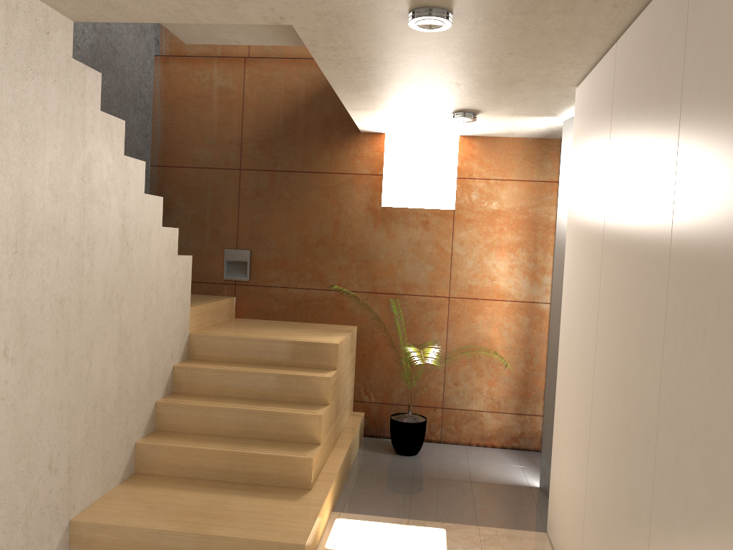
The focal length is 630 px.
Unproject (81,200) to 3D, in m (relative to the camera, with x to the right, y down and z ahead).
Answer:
(-1.34, -0.35, 2.99)

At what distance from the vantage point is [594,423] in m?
2.70

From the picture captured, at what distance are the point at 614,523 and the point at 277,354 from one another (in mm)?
2545

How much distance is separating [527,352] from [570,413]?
199 cm

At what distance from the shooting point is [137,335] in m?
3.63

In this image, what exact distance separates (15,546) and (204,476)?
1133 mm

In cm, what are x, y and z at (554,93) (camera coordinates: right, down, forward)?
(108, -104, 366)

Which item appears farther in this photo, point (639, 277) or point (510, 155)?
point (510, 155)

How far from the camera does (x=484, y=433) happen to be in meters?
5.20

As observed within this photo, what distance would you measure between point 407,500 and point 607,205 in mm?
2308

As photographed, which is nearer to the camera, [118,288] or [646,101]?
[646,101]

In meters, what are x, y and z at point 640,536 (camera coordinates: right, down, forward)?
(0.89, 0.84, 2.05)

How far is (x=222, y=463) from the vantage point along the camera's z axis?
363cm

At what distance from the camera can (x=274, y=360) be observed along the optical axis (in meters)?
4.35

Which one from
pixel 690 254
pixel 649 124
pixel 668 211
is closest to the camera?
pixel 690 254

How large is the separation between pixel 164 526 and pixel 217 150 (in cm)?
325

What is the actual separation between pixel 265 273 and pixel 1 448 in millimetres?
2976

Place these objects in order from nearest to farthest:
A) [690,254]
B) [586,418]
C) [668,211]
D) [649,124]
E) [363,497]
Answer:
[690,254]
[668,211]
[649,124]
[586,418]
[363,497]

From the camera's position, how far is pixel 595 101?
119 inches

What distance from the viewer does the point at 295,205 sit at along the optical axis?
17.4ft

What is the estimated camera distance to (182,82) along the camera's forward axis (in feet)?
17.6

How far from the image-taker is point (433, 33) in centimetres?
275

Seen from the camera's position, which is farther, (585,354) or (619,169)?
(585,354)
